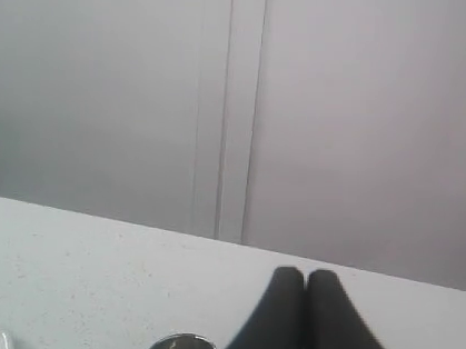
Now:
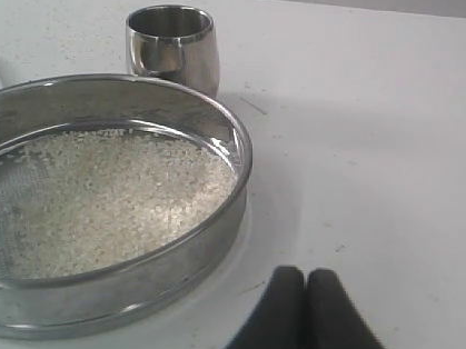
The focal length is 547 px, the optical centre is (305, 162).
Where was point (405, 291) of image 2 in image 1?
out of view
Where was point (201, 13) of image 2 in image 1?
[209, 344]
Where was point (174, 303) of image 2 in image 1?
out of view
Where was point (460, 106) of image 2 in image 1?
out of view
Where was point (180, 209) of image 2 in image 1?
out of view
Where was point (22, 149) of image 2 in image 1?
out of view
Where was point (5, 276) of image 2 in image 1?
out of view
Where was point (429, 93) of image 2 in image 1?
out of view
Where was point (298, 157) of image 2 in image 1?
out of view
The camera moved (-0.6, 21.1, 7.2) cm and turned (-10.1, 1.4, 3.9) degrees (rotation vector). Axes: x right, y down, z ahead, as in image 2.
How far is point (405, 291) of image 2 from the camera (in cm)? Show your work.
Match in image 1: out of view, so can't triangulate
Estimated depth ≈ 33.2 cm
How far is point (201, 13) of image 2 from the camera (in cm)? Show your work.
Match in image 1: (209, 344)
Lens distortion: small
With the camera's turn undone = (209, 344) rotated by (10.1, -1.4, -3.9) degrees = (208, 249)
Shift in y = 249 - 13 = 236 px
Pixels from centre = 249 - 162 = 87 px
Depth = (focal length * move down - pixels from centre * move ahead) / shift = (547 * 21.1 - 87 * 7.2) / 236 = (11541.7 - 626.4) / 236 = 10915.3 / 236 = 46.3 cm
